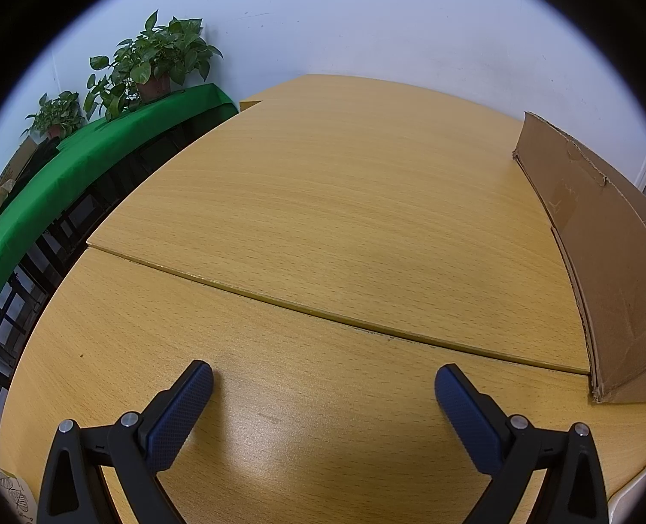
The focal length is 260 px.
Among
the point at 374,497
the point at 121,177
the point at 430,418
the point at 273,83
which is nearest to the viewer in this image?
the point at 374,497

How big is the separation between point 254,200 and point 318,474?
0.17 m

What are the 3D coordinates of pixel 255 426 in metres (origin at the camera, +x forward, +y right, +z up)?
(0.088, -0.027, -0.065)

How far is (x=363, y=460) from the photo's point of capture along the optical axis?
79mm

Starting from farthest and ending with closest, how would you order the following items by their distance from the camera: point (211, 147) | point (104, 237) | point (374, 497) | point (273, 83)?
point (273, 83) > point (211, 147) > point (104, 237) > point (374, 497)

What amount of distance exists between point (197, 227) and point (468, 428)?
0.19 m

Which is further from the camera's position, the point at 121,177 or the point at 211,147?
the point at 121,177

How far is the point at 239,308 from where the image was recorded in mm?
126

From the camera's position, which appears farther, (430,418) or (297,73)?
(297,73)

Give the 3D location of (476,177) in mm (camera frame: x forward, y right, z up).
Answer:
(222, 151, 87)

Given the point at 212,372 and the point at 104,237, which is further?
the point at 104,237

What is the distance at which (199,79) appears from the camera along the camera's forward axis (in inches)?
27.36

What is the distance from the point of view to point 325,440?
0.09m

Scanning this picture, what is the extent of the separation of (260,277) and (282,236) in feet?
0.11

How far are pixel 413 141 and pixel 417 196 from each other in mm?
121

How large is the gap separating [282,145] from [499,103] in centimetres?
71.0

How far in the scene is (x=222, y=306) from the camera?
127 mm

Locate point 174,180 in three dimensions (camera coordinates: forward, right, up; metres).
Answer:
(0.217, -0.141, 0.081)

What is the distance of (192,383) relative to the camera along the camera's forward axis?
83 mm

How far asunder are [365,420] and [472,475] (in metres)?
0.06

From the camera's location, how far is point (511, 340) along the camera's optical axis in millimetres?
110

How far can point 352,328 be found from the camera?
4.68 inches

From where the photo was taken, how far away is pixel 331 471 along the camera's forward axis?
0.08 meters
